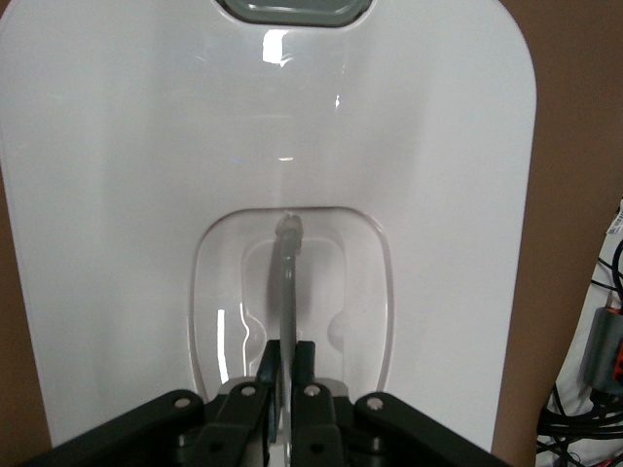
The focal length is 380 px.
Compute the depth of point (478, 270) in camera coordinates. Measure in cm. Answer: About 21.5 cm.
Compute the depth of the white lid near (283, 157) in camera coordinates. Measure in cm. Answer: About 18.7 cm.
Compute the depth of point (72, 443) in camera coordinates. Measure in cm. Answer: About 9.4 cm.
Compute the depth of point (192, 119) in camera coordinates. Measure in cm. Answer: About 17.6 cm.
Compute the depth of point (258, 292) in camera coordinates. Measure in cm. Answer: About 19.7 cm.
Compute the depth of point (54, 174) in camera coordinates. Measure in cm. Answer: About 17.1 cm.
